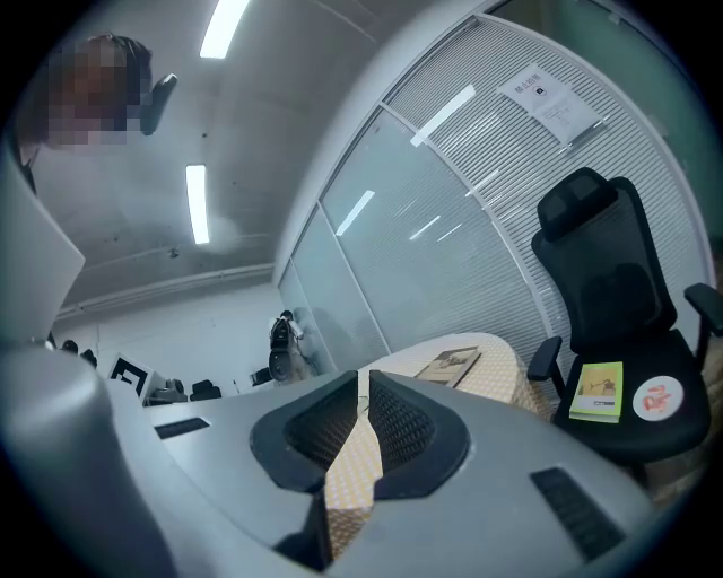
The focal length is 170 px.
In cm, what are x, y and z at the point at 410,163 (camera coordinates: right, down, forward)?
(30.3, -79.9, 93.4)

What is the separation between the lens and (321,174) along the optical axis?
1563mm

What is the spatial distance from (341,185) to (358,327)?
4.372 ft

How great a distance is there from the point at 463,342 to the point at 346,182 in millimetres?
1479

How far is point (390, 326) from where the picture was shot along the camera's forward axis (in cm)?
132.8

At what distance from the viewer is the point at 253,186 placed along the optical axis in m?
2.12

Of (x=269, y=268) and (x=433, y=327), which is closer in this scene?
(x=433, y=327)

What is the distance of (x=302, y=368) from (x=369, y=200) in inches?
92.37

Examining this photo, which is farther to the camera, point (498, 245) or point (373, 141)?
point (373, 141)

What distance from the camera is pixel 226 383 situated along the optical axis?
216.3 centimetres

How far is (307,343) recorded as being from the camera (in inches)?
102.65

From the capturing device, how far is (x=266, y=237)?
8.912 feet

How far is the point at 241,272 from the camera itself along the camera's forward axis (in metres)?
2.63

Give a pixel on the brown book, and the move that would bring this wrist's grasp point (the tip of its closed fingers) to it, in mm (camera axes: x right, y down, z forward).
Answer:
(449, 365), offset (276, 191, 371)

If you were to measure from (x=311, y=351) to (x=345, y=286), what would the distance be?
5.059 ft

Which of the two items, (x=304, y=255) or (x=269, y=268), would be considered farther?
(x=269, y=268)

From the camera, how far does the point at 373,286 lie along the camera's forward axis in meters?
1.38

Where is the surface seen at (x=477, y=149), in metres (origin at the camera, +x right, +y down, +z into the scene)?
(0.595, -0.723, 0.649)
